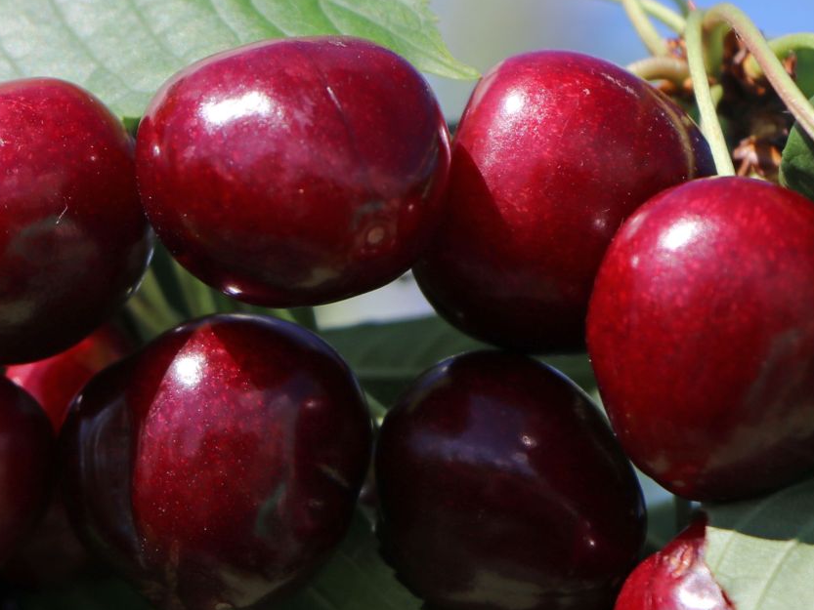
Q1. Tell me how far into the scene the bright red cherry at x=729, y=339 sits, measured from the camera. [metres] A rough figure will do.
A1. 0.14 m.

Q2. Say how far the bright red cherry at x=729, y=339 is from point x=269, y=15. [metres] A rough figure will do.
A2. 0.05 m.

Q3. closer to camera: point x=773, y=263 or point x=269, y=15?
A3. Point x=773, y=263.

